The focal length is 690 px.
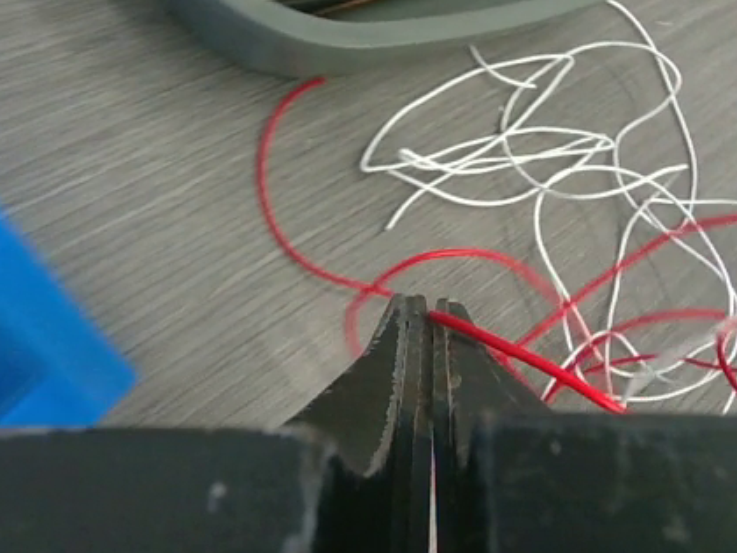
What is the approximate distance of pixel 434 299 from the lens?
0.871 feet

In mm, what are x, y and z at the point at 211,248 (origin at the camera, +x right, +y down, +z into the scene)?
(-52, -10, 239)

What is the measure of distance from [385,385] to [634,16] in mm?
320

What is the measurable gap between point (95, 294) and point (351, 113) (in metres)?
0.113

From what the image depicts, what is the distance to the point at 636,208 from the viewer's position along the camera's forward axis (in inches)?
12.35

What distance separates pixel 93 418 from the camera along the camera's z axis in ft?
0.539

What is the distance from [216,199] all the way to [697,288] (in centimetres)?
22.7

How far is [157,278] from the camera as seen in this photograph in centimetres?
23.0

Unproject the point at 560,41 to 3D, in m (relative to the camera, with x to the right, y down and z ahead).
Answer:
(0.092, -0.113, 0.318)

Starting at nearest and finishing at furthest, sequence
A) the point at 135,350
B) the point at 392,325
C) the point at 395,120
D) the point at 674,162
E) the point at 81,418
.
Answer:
the point at 392,325 < the point at 81,418 < the point at 135,350 < the point at 395,120 < the point at 674,162

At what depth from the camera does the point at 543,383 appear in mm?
276

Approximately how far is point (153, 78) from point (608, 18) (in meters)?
0.225

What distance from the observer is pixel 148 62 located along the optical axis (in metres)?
0.243

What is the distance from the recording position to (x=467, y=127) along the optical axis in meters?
0.288

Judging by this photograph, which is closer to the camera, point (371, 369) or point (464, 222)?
point (371, 369)

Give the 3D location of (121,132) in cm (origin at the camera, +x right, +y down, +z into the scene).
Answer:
(-8.1, -4.8, 23.5)

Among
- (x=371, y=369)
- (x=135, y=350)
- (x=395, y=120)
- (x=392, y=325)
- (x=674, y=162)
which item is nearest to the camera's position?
(x=371, y=369)

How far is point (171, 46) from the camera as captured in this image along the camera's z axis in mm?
248

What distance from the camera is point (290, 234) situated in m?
0.250

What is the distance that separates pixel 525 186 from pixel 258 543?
27.5 centimetres

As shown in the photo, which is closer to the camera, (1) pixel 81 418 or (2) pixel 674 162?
(1) pixel 81 418

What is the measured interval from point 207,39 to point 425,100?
0.092 m

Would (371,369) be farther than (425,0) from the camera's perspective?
No
